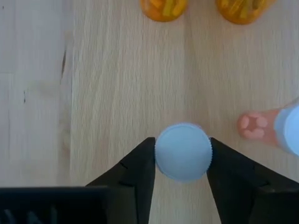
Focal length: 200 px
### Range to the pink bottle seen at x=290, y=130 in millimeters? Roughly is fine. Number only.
89

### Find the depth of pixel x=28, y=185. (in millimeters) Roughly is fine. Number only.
203

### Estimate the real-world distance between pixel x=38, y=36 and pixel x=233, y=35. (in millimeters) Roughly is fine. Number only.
186

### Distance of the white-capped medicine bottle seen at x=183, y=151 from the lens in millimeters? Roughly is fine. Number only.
89

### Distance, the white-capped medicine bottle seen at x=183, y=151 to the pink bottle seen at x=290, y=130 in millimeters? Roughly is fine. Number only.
51

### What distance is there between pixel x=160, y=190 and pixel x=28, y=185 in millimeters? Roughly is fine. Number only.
138

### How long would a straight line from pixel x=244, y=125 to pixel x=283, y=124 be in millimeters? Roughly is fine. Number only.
52

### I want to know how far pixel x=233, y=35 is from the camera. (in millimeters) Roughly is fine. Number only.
153

